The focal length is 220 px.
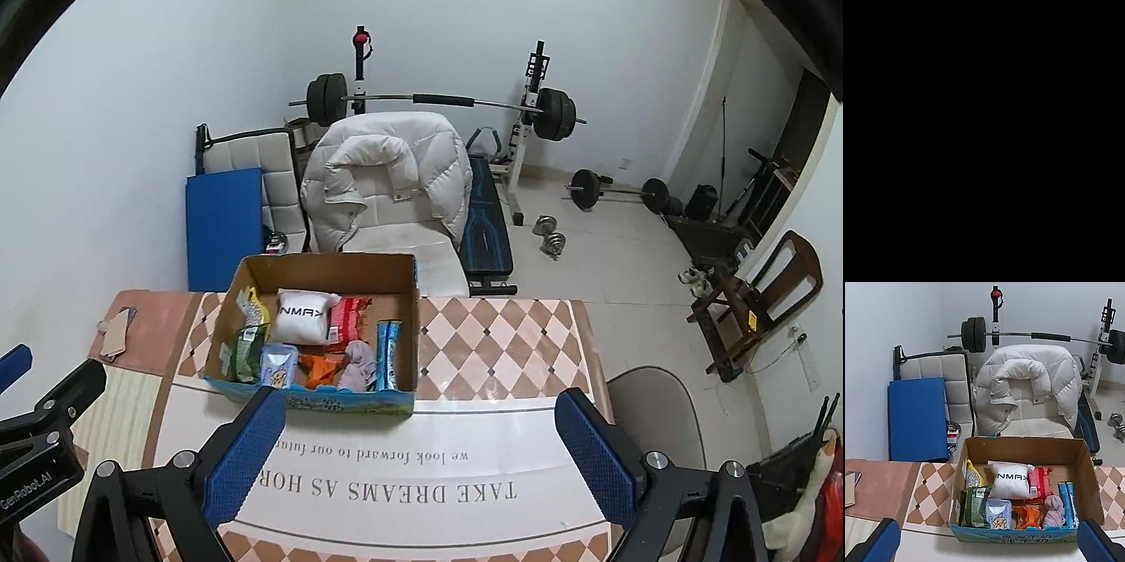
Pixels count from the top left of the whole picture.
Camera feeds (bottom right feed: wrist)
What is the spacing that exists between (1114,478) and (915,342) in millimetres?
1293

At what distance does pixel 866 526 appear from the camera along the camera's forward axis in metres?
0.48

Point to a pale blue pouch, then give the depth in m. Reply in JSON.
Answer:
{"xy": [998, 518], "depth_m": 0.457}

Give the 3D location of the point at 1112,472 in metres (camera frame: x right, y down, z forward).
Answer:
(0.396, 0.140, 0.569)

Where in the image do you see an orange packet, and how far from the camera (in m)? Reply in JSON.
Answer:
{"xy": [1028, 515], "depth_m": 0.438}

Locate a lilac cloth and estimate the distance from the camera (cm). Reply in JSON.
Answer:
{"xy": [1053, 508], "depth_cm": 44.8}

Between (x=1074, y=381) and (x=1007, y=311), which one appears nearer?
(x=1074, y=381)

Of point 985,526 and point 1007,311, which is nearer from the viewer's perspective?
point 985,526

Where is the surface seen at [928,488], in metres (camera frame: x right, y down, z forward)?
(-0.163, 0.186, 0.573)

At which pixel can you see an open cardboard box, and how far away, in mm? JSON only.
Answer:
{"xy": [1090, 485], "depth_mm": 458}

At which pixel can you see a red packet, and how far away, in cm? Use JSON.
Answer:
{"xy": [1039, 481], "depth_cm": 52.0}

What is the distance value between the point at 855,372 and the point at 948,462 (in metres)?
0.60

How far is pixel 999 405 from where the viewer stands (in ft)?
3.56

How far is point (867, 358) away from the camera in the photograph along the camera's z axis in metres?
0.80

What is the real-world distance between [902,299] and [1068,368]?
0.98 metres

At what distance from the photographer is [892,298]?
0.92 m

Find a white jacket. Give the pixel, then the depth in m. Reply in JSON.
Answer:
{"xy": [1041, 385], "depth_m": 1.060}

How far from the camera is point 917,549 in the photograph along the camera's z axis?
436 mm

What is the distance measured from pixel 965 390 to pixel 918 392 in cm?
24.1

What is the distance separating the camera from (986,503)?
1.599 ft

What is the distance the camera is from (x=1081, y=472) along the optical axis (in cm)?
52.6

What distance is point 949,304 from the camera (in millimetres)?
1745

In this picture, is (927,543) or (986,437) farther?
(986,437)
